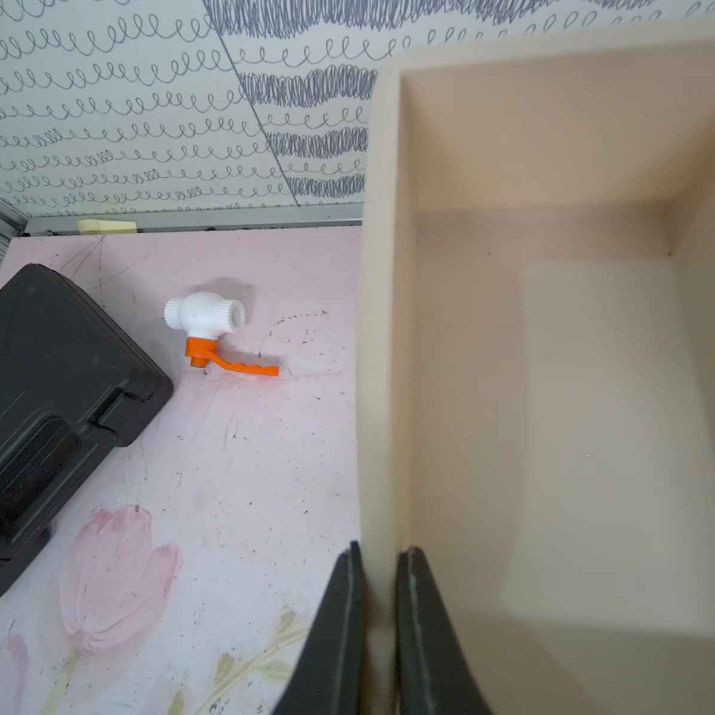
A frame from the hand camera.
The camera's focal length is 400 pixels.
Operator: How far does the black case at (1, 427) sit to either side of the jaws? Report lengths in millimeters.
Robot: Roughly 317mm left.
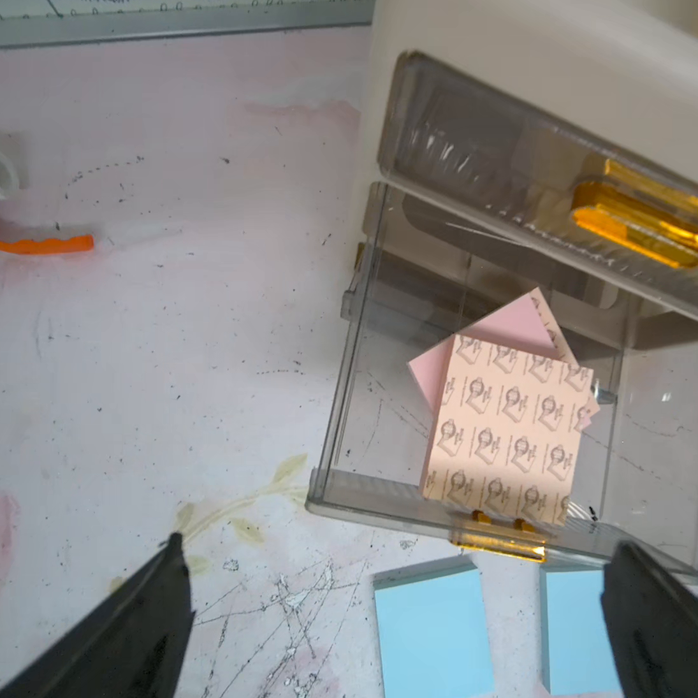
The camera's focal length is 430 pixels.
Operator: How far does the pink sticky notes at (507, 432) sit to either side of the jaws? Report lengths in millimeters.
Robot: Roughly 55mm right.
